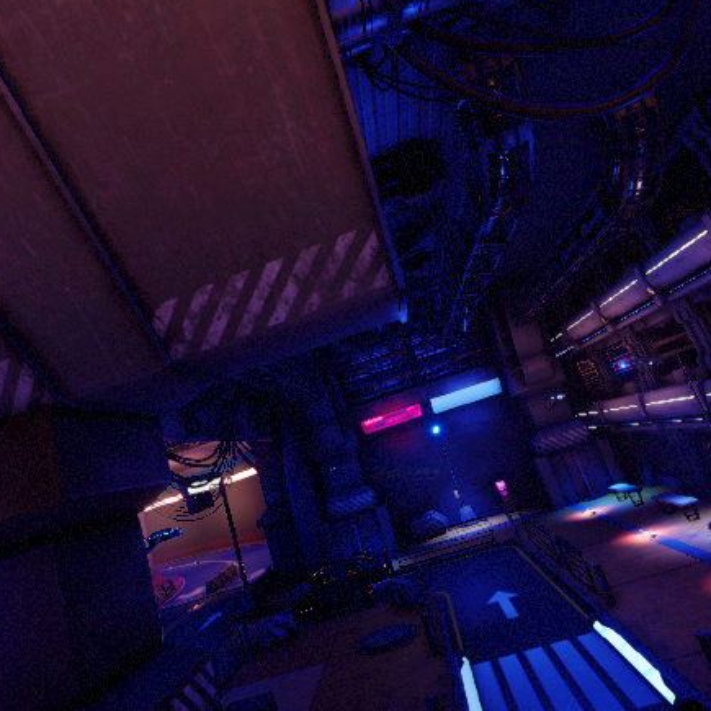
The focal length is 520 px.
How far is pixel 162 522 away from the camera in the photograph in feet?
250

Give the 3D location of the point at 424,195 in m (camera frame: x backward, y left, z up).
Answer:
(-13.31, -1.72, 4.14)

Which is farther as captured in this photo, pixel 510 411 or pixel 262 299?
pixel 510 411

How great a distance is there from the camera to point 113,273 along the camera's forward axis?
17.4 feet

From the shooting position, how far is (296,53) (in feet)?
14.8

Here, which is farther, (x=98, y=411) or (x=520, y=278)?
(x=520, y=278)

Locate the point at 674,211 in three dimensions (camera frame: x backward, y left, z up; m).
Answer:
(-19.28, -11.33, 5.22)

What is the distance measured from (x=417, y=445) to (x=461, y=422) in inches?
127

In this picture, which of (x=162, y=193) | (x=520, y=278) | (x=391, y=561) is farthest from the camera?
(x=520, y=278)

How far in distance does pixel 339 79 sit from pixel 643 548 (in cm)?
1993

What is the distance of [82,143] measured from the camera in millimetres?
4628

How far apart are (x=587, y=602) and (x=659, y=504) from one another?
342 inches

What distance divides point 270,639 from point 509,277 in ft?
71.1

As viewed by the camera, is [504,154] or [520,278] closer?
[504,154]

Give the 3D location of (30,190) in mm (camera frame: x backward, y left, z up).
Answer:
(-4781, 3172, 1610)

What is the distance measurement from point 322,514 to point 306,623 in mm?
10884

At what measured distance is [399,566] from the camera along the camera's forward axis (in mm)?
27144

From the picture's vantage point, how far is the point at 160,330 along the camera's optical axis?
5.84 m

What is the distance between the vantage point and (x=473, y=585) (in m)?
21.5

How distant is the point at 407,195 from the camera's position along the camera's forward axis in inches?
520

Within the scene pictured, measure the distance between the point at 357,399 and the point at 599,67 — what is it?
82.3 ft

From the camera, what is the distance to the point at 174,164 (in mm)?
4867

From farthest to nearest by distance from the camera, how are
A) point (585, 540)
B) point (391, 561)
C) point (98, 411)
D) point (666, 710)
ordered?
point (391, 561)
point (585, 540)
point (666, 710)
point (98, 411)
